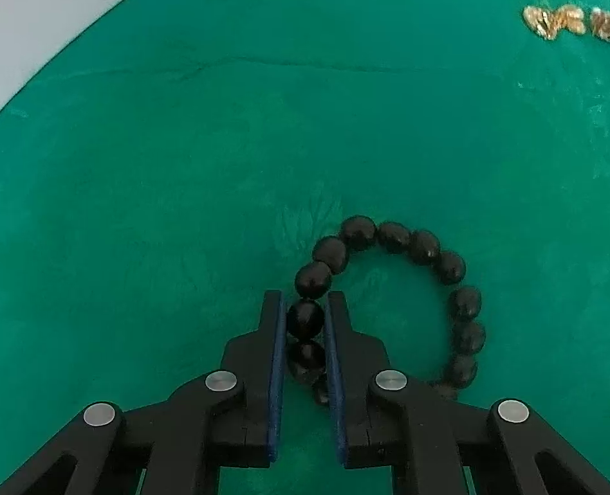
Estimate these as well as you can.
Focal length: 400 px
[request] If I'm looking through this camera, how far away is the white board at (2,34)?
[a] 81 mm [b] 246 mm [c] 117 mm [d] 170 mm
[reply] [c] 117 mm
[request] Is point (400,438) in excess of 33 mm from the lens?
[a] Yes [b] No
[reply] [a] Yes
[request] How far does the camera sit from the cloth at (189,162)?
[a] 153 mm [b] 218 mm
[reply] [a] 153 mm
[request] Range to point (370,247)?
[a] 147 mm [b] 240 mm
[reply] [a] 147 mm
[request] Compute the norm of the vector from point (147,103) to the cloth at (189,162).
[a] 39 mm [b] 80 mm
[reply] [a] 39 mm
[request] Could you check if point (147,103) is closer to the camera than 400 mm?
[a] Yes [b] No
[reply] [a] Yes
